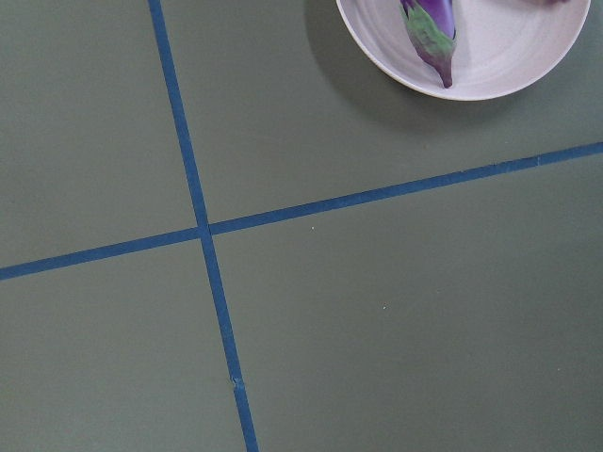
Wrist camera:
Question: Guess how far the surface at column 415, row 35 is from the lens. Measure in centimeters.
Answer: 36cm

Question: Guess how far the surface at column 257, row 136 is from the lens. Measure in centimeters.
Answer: 38cm

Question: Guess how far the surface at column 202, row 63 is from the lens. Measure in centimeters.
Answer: 38cm

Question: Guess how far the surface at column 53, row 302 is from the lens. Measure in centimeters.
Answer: 37cm

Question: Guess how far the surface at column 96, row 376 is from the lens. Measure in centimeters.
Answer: 37cm

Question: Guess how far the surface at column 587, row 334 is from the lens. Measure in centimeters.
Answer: 40cm

